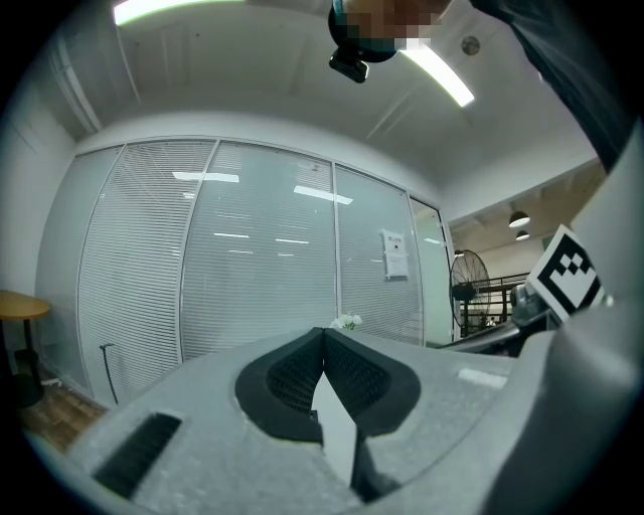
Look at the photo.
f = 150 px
Input: In this image, is point [198, 142] over 0.4 metres away from the camera? (yes/no)
Output: Yes
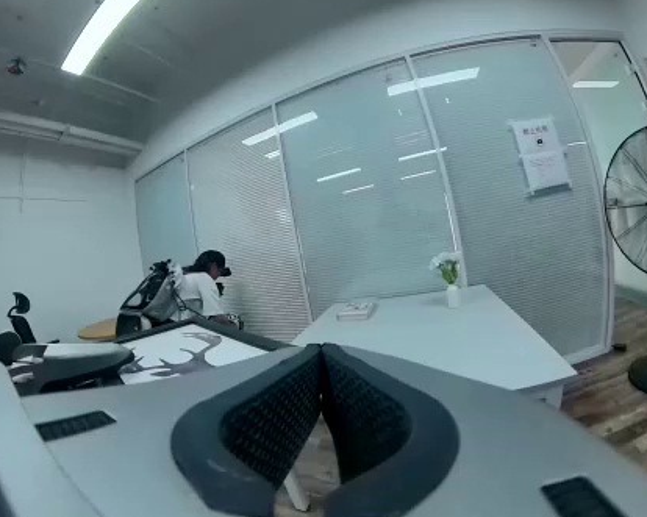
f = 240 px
Input: In this image, is point [122, 96] over 0.9 metres away from the camera? (yes/no)
Output: Yes
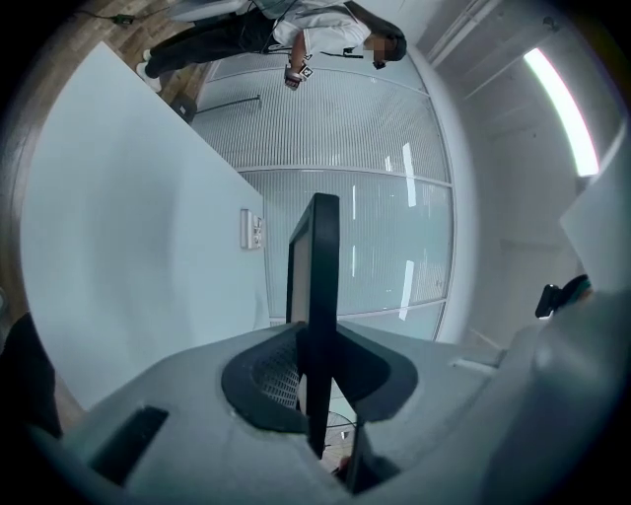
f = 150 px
Input: In this image, is point [237, 178] over 0.3 metres away from the camera? (yes/no)
Output: Yes
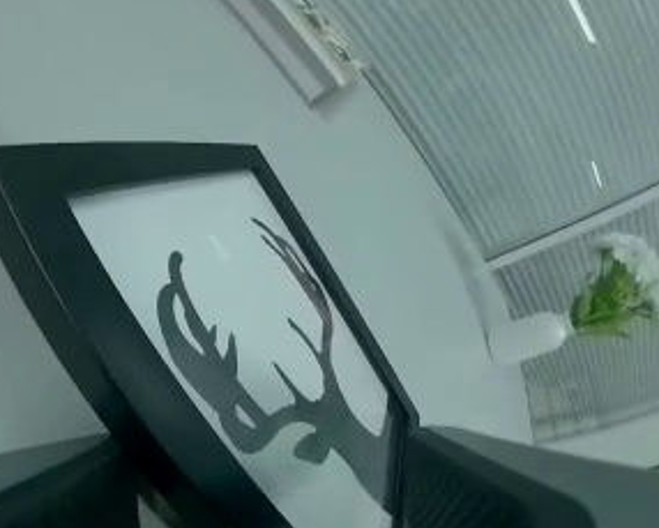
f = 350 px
Input: In this image, is point [554, 104] over 1 metre away from the camera? (yes/no)
Output: No
